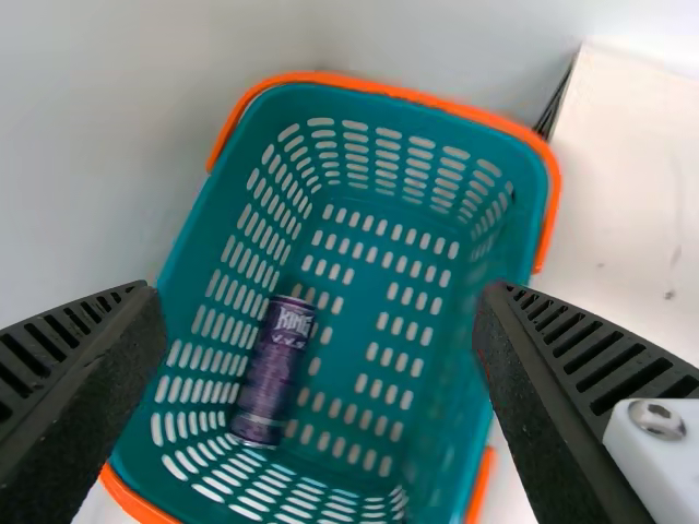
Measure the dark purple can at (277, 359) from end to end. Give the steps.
Physical size ≈ 15.3 cm
Opposite edges: (252, 445), (296, 298)
Size in pixels = √((296 - 252)² + (445 - 298)²) = 153 px
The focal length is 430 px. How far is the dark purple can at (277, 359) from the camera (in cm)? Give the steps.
Depth = focal length × physical size / size in pixels = 430 × 15.3 / 153 = 43.0 cm
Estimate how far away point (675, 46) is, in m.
0.388
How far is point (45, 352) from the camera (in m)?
0.084
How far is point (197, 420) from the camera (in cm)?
38.8
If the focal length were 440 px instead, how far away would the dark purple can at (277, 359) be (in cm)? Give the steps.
Depth = focal length × physical size / size in pixels = 440 × 15.3 / 153 = 44.0 cm
